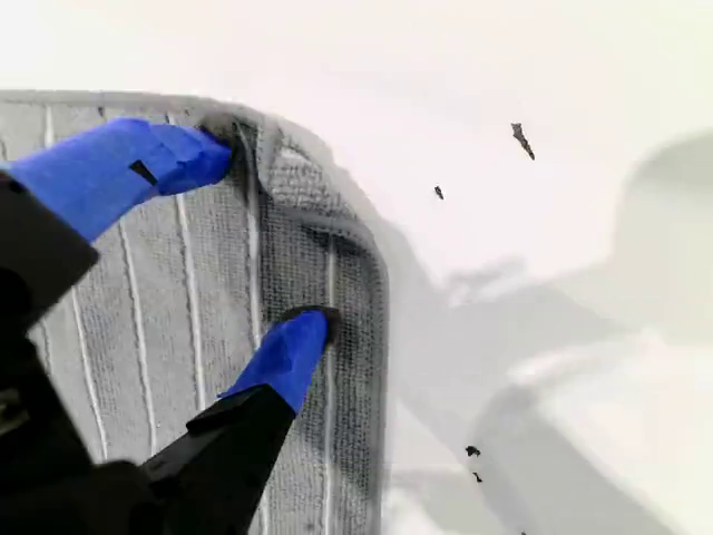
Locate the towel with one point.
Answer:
[145, 323]

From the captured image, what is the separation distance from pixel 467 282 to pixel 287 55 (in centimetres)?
8.1

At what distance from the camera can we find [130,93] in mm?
163

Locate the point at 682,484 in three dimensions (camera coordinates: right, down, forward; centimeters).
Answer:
(8.5, 5.7, 13.2)

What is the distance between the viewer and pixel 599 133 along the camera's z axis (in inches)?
4.45

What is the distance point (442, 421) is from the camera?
0.152 m

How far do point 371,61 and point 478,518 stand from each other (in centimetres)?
13.7

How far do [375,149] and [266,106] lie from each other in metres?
0.036

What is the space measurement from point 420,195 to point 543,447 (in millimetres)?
80

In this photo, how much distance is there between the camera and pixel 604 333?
0.128m

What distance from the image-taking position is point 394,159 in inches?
5.39

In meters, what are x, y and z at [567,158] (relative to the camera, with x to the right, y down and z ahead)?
(0.048, -0.025, 0.117)

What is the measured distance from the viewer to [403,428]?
0.512 ft

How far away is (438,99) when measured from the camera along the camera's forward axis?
0.127 meters

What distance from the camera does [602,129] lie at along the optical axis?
11.2 centimetres
